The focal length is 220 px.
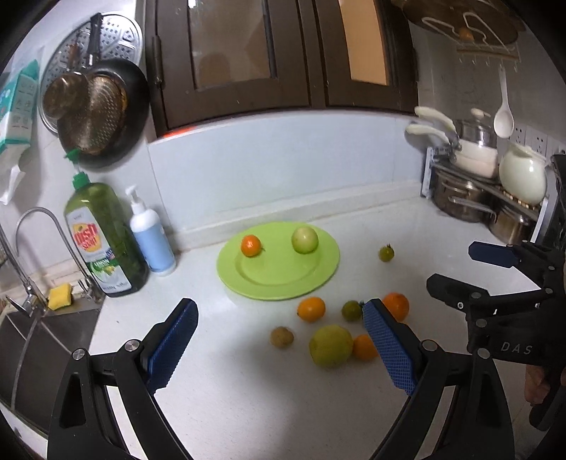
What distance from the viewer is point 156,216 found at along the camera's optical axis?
34.7 centimetres

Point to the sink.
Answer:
[42, 340]

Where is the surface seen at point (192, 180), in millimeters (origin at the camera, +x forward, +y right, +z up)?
(400, -178, 120)

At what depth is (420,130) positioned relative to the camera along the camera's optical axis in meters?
0.428

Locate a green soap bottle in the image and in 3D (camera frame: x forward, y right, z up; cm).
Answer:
(103,241), at (27.6, -29.9, -0.1)

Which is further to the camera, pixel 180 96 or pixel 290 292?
pixel 180 96

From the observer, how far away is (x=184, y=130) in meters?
0.365

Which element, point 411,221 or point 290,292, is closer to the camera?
point 290,292

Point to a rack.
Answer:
[470, 174]

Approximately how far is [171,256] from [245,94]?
378mm

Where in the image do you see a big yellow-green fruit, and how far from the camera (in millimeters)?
(331,345), 205 millimeters

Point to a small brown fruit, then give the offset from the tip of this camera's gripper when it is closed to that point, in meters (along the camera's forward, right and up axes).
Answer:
(282, 336), offset (0.110, 0.002, -0.079)

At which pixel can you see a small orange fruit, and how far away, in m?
(251, 245), 0.387 m

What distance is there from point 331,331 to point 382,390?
0.098m

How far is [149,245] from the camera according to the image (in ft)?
1.125

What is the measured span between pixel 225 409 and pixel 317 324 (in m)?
0.162

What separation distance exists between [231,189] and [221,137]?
0.112 m

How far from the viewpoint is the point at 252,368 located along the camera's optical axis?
0.747 ft

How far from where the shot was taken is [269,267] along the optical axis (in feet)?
1.237

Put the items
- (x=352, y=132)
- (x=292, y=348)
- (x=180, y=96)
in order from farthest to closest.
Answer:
1. (x=352, y=132)
2. (x=180, y=96)
3. (x=292, y=348)

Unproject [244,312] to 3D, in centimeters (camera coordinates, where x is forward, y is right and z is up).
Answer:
(30.3, -5.3, -10.6)

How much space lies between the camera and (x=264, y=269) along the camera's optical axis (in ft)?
1.228

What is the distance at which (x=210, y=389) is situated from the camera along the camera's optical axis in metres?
0.203
